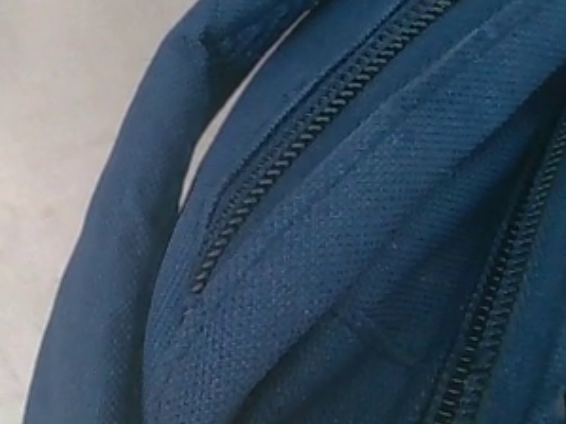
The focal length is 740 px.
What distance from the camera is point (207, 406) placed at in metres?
0.095

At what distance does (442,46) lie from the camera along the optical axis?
4.57 inches

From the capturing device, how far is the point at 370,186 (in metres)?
0.106

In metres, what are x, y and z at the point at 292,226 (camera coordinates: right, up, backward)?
(0.001, -0.002, -0.102)

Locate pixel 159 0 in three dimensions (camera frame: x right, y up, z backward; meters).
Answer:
(-0.045, 0.076, -0.265)

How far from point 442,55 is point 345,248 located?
0.111 feet

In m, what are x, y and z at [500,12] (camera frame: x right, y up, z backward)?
(0.033, 0.031, -0.120)

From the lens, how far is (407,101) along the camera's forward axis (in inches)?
4.39

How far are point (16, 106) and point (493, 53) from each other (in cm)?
18.4

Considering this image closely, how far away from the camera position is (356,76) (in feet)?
0.370

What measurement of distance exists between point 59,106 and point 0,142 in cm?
2.4

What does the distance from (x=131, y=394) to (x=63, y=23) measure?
19.3 cm

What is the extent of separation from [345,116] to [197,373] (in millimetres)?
43

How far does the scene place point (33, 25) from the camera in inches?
10.33

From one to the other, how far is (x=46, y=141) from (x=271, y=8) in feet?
0.483

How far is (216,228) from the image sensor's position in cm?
10.3

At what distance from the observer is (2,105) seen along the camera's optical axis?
0.252 m

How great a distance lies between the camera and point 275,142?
0.108 meters
